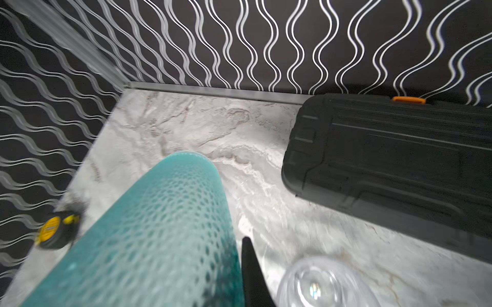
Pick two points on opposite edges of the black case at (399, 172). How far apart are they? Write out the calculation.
Physical size: about 14.0 cm
Opposite edges: (382, 225), (422, 104)
Size in pixels = sqrt((422 - 382)^2 + (225 - 104)^2) = 127 px
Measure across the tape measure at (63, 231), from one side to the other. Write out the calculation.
Physical size: about 7.3 cm
Opposite edges: (44, 224), (75, 236)
Size in pixels = sqrt((75 - 44)^2 + (236 - 224)^2) = 33 px
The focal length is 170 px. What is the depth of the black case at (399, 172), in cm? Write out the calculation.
Distance = focal length * physical size / size in pixels = 170 * 14.0 / 127 = 18.7 cm
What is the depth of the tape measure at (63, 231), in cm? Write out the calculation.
Distance = focal length * physical size / size in pixels = 170 * 7.3 / 33 = 37.6 cm
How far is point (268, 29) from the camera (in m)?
0.288
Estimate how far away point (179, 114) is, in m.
0.407
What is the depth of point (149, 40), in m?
0.371
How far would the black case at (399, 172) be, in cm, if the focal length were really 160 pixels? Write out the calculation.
Distance = focal length * physical size / size in pixels = 160 * 14.0 / 127 = 17.6 cm
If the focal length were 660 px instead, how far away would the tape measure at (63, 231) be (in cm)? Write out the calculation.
Distance = focal length * physical size / size in pixels = 660 * 7.3 / 33 = 146.0 cm
